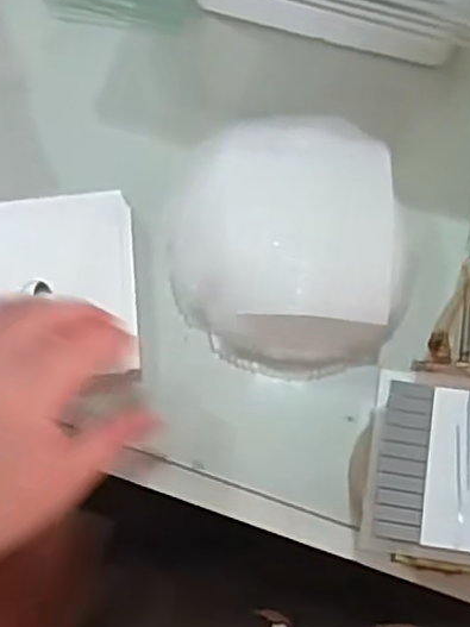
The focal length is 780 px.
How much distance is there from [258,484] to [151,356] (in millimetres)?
94

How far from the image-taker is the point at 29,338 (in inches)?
13.74

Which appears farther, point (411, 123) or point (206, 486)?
point (411, 123)

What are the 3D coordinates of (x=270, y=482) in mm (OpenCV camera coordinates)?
(19, 92, 418)

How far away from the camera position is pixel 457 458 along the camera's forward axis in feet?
1.23

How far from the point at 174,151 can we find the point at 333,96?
10.7 cm

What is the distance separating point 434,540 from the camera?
1.186 ft

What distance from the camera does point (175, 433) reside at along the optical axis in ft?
1.40

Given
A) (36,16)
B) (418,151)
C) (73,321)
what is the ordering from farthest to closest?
(36,16)
(418,151)
(73,321)

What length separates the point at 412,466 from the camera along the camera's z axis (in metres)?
0.37

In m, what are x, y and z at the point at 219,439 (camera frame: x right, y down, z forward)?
(-0.009, 0.070, 0.427)

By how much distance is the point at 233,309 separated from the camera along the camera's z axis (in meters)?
0.42

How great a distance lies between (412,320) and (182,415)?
0.14 metres

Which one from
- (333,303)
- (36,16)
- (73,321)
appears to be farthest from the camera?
(36,16)

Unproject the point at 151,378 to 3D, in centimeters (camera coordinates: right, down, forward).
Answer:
(-4.7, 3.7, 43.5)

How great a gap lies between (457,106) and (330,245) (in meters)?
0.13

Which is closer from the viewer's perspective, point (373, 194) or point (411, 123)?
point (373, 194)

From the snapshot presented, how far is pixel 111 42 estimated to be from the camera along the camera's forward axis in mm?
521

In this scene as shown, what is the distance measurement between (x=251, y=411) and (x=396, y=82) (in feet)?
0.74

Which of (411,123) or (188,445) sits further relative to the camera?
(411,123)

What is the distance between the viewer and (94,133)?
0.50 meters

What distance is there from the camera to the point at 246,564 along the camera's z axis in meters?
0.59

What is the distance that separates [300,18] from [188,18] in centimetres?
7.3
